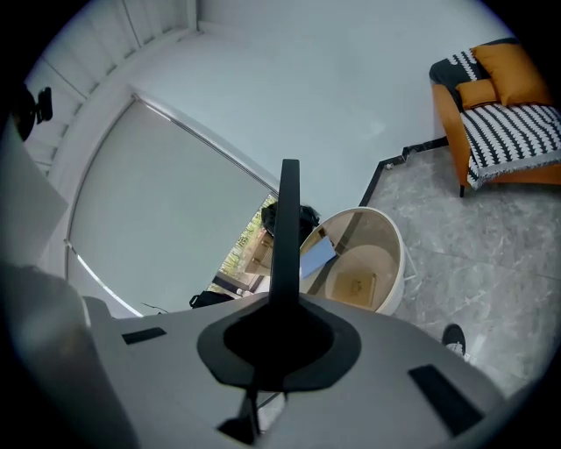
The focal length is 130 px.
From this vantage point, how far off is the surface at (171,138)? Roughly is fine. 33 inches
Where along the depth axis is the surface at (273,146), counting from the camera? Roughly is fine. 35 inches
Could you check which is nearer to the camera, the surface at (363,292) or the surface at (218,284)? the surface at (363,292)
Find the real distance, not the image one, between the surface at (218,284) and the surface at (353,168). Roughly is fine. 67 inches
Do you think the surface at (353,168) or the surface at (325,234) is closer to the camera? the surface at (325,234)
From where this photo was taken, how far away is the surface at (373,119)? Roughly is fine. 38 inches
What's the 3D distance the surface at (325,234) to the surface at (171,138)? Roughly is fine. 59 inches
